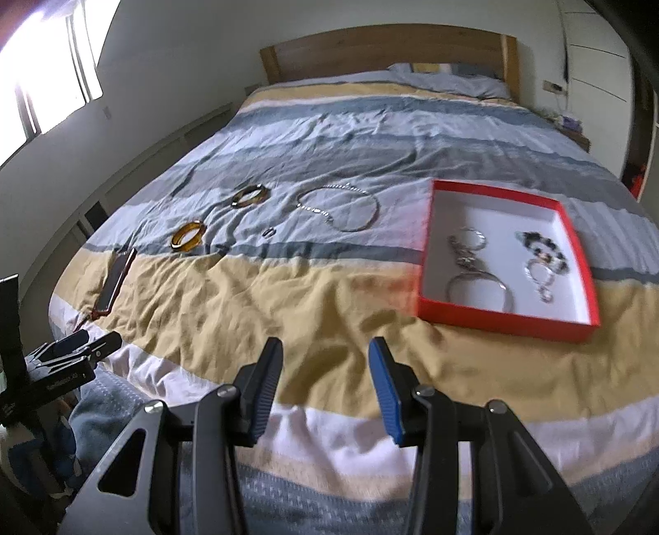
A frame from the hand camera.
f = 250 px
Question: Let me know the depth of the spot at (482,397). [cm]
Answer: 15.9 cm.

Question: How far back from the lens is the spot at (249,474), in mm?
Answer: 149 mm.

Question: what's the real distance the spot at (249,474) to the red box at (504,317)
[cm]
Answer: 24.9 cm.

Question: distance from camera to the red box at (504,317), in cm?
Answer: 17.6 cm.

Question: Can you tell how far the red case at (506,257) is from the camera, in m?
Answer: 0.248 m.

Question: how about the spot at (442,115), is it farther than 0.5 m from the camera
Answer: Yes.

